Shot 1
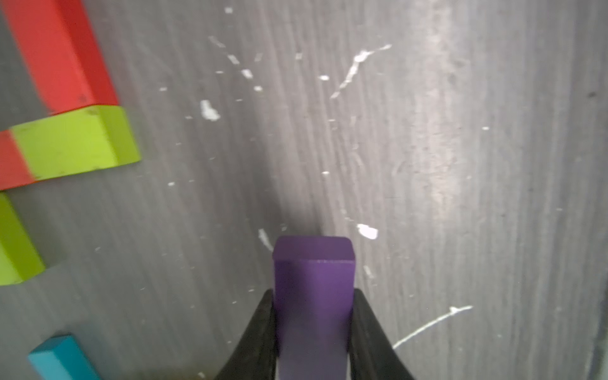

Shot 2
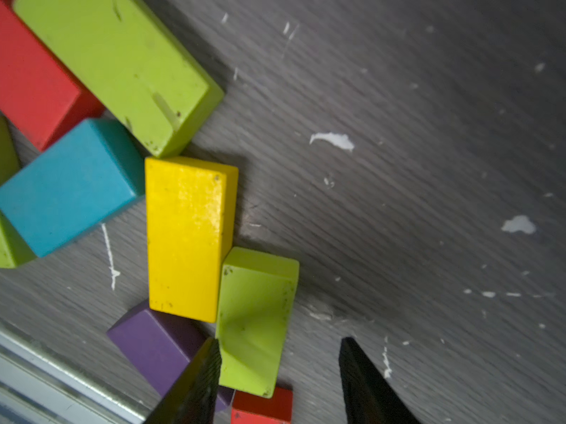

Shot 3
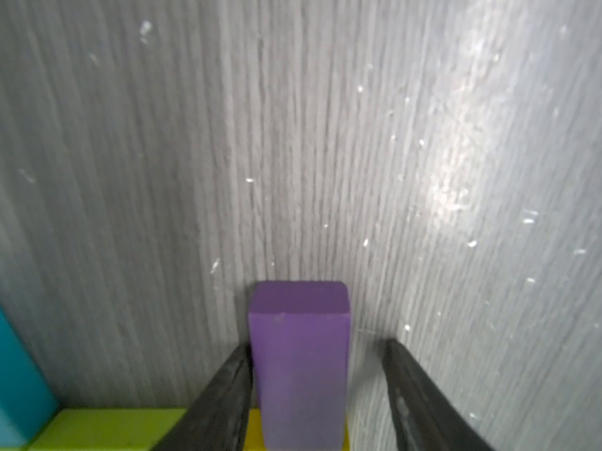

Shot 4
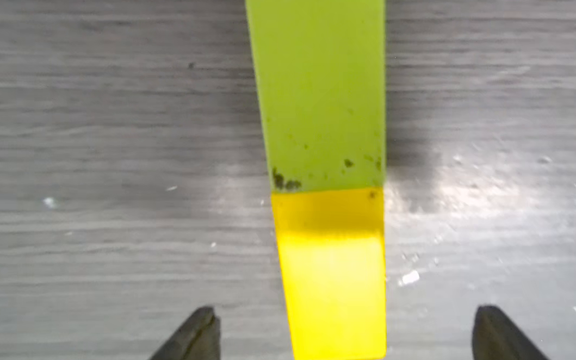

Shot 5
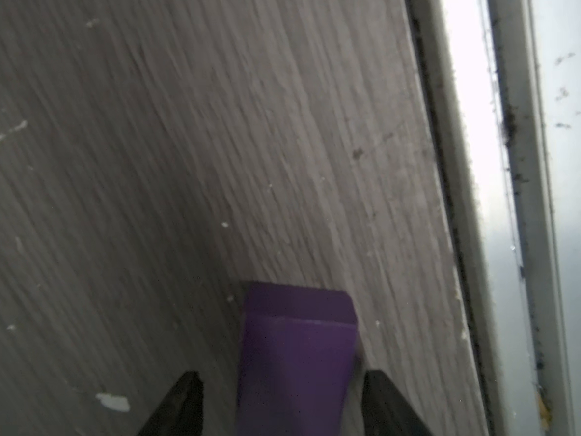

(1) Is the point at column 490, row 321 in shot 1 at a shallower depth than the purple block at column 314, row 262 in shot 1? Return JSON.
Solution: {"answer": false}
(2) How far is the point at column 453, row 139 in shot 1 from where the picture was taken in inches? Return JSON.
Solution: {"answer_in": 3.9}
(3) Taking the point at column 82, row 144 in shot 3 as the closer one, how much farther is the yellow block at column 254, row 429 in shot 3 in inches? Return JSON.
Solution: {"answer_in": 1.2}
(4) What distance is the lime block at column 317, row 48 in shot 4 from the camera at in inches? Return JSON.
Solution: {"answer_in": 3.1}
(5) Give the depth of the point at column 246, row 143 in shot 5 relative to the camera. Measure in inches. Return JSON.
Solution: {"answer_in": 3.3}
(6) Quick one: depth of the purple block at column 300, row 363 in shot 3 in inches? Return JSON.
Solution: {"answer_in": 3.1}
